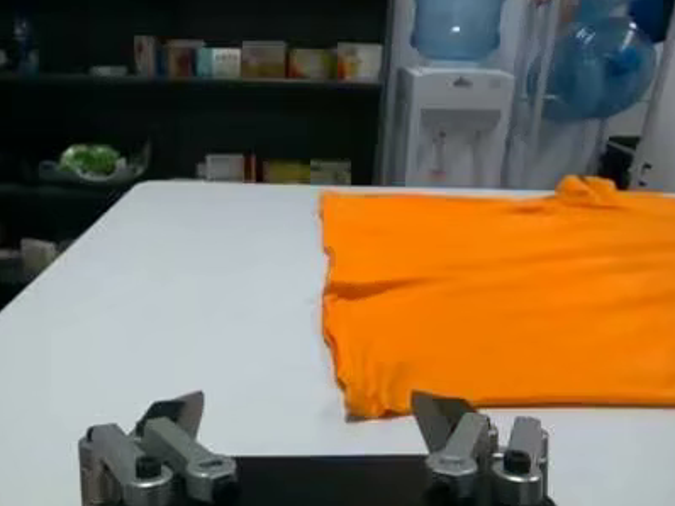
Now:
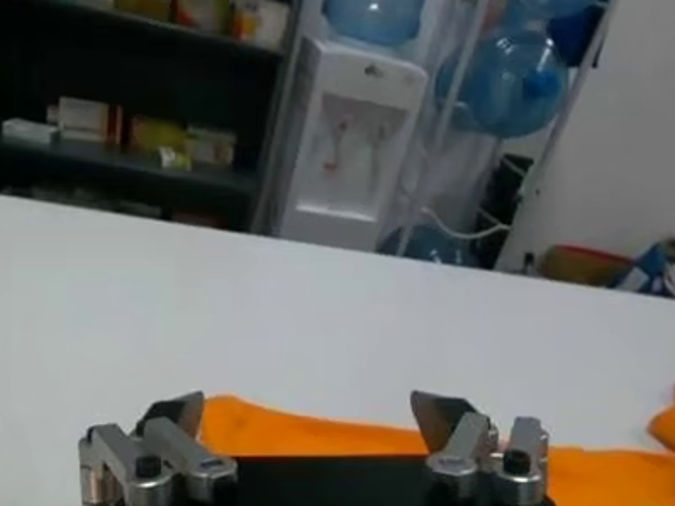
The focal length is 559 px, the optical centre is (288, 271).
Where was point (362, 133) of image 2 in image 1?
[460, 138]
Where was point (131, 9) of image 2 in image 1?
[254, 75]
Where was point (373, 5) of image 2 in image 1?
[455, 28]
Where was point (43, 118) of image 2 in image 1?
[194, 174]
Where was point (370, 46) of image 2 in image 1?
[458, 63]
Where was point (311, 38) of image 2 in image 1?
[404, 67]
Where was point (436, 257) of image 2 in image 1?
hidden
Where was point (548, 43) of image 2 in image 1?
[631, 26]
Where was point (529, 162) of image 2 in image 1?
[636, 139]
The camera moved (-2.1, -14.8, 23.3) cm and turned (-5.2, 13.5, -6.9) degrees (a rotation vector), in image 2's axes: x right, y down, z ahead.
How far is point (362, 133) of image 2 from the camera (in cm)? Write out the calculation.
Same point in image 1: (460, 138)
Lens distortion: small
With the camera's turn undone = (460, 138) rotated by (5.2, -13.5, 6.9) degrees = (343, 104)
Parallax in y = 104 - 133 = -29 px
Pixels from centre = 104 - 271 = -167 px
Depth = (focal length * move down - pixels from centre * move ahead) / parallax = (559 * (-14.8) - (-167) * 23.3) / (-29) = (-8273.2 - (-3891.1)) / (-29) = -4382.1 / (-29) = 151.1 cm
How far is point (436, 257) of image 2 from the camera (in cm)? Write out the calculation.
Same point in image 1: hidden, so can't triangulate
Depth by eye ~ 181.5 cm
